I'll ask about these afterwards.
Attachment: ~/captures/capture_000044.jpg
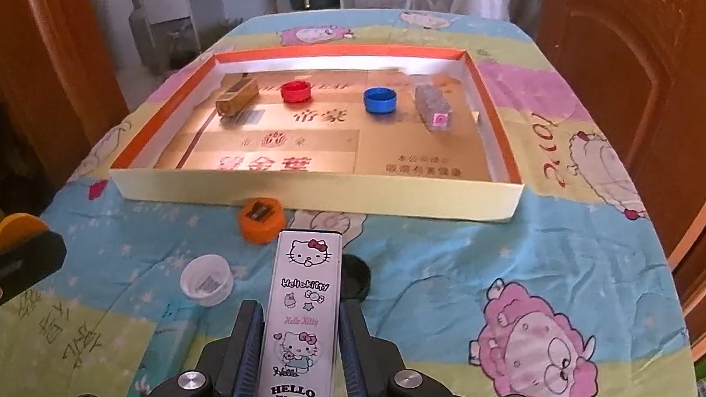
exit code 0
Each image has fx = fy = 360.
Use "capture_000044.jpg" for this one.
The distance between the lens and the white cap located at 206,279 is 7.9 inches.
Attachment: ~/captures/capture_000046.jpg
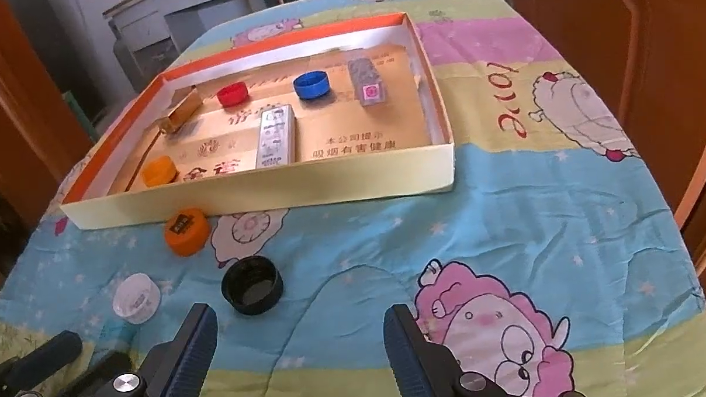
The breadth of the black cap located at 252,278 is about 1.2 inches.
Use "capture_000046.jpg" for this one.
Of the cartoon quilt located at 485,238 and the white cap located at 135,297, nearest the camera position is the cartoon quilt.
